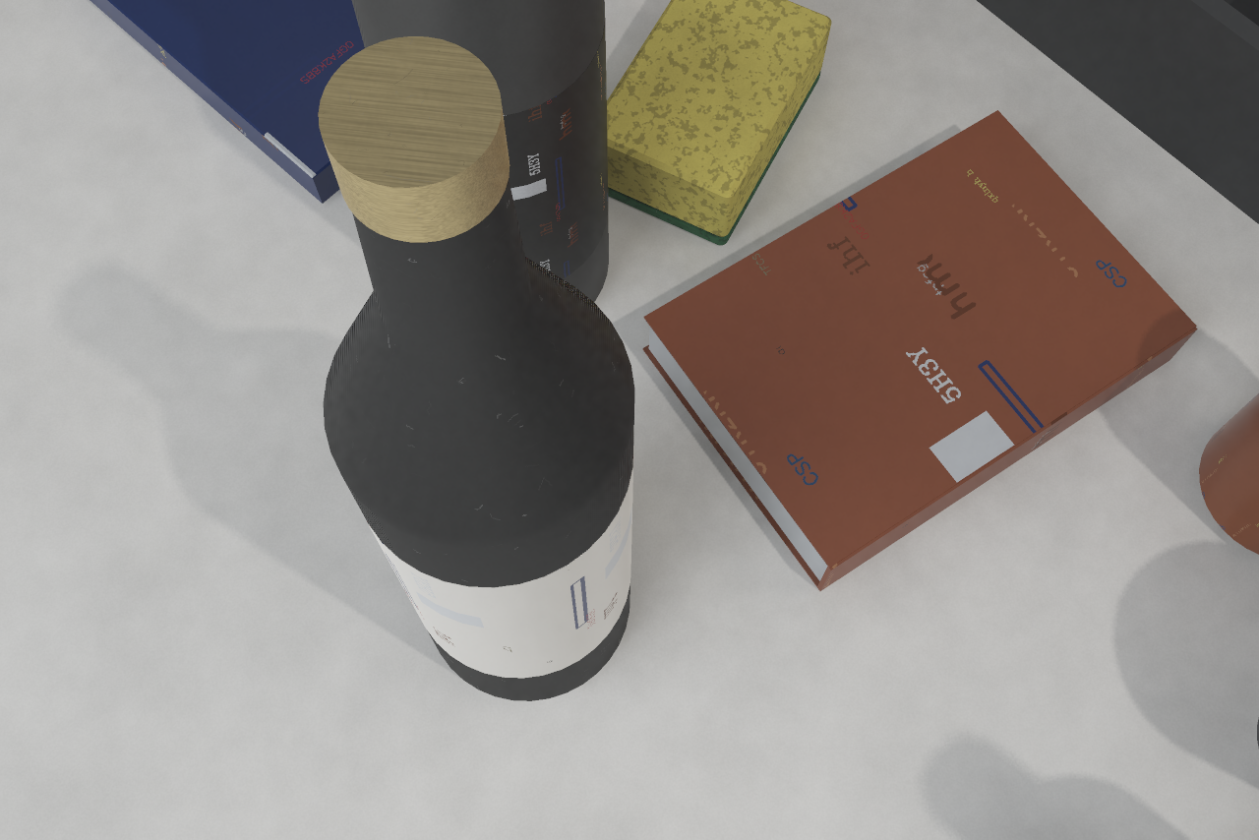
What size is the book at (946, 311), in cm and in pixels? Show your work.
Actual span: about 17.8 cm
Edge pixels: (724, 459), (1094, 214)
Span in the image = sqrt((1094 - 724)^2 + (459 - 214)^2) = 444 px
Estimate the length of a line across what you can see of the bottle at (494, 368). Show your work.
Actual span: about 7.1 cm
Edge pixels: (329, 371), (631, 366)
Span in the image = sqrt((631 - 329)^2 + (371 - 366)^2) = 302 px
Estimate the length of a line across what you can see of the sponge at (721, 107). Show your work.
Actual span: about 7.0 cm
Edge pixels: (634, 58), (782, 142)
Span in the image = sqrt((782 - 634)^2 + (142 - 58)^2) = 170 px
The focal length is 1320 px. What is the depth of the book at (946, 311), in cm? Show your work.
Depth = focal length * actual span / span in the image = 1320 * 17.8 / 444 = 52.9 cm
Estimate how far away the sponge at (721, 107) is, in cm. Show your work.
Depth = focal length * actual span / span in the image = 1320 * 7.0 / 170 = 54.4 cm
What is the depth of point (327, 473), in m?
0.51
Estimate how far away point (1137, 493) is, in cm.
51.1
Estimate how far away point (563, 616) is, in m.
0.38
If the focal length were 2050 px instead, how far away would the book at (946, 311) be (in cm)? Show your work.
Depth = focal length * actual span / span in the image = 2050 * 17.8 / 444 = 82.2 cm
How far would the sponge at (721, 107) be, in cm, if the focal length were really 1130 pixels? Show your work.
Depth = focal length * actual span / span in the image = 1130 * 7.0 / 170 = 46.5 cm
